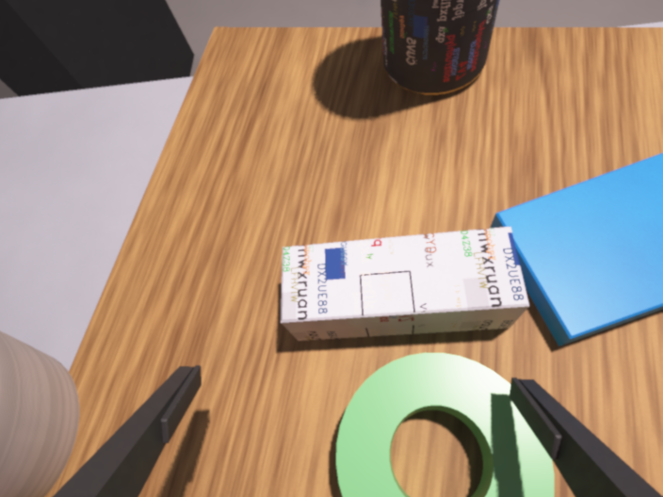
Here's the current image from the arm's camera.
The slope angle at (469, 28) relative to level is 90 degrees.
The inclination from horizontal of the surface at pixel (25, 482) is 82 degrees.
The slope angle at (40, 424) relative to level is 83 degrees.
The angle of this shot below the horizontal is 64 degrees.
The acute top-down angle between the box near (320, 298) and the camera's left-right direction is 2 degrees.
